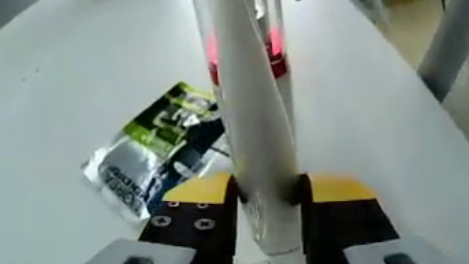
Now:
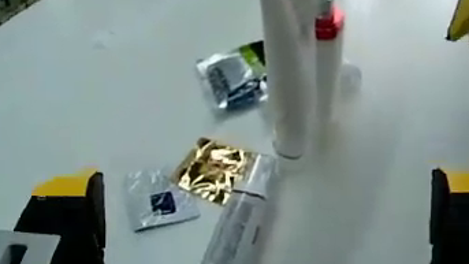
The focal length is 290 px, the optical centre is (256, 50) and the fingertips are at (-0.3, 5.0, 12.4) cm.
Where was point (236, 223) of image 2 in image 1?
out of view
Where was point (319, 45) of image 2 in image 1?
[279, 86]
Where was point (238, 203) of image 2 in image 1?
out of view
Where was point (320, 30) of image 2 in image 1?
[274, 66]
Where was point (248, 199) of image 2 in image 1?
out of view
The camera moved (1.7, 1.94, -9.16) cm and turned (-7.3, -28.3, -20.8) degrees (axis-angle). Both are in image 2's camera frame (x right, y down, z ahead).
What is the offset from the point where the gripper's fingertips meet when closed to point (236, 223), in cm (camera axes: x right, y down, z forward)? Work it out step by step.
Match in image 1: out of view, so can't triangulate
Depth by eye ≈ 18.0 cm
Right of the camera ≈ -1.4 cm
Down from the camera ≈ 12.3 cm
Offset = (right, down, depth) − fingertips = (-1.4, 12.3, 18.0) − (-0.3, 5.0, 12.4) = (-1.1, 7.3, 5.6) cm
Is that point where the fingertips would close? no
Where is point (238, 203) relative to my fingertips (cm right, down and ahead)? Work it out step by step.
Match in image 1: out of view, so can't triangulate
Depth by eye ≈ 19.4 cm
Right of the camera ≈ -1.3 cm
Down from the camera ≈ 11.4 cm
Offset = (right, down, depth) − fingertips = (-1.3, 11.4, 19.4) − (-0.3, 5.0, 12.4) = (-1.0, 6.4, 7.0) cm
Is that point where the fingertips would close? no
